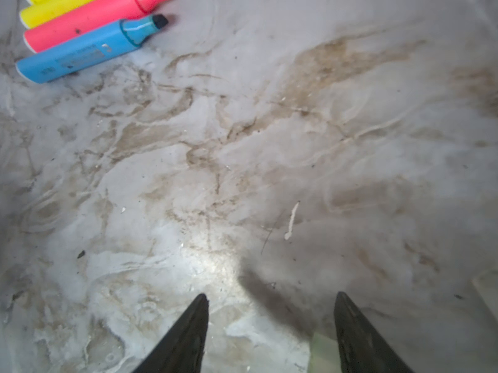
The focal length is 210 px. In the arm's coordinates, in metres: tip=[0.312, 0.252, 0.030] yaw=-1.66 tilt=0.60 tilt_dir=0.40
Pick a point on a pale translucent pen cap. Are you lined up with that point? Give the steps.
Pale translucent pen cap: pixel (321, 352)
Going straight down, the gripper lands at: (277, 291)
Error right in the image ≈ 0.021 m
Error up in the image ≈ -0.025 m
Image right, in the arm's axes = (cos(yaw), sin(yaw)) = (cos(-1.66), sin(-1.66)) = (-0.089, -0.996)
Image up, in the arm's axes = (-sin(yaw), cos(yaw)) = (0.996, -0.089)
Move = error right · image right + error up · image up = 0.021 · (-0.089, -0.996) + (-0.025) · (0.996, -0.089) = (-0.027, -0.019) m
Target = tip + move = (0.312, 0.252) + (-0.027, -0.019) = (0.285, 0.233) m
Length of the move = √((-0.027)² + (-0.019)²) = 0.033 m
Lined up (within 0.02 m)? 0.033 ≥ 0.02, so no
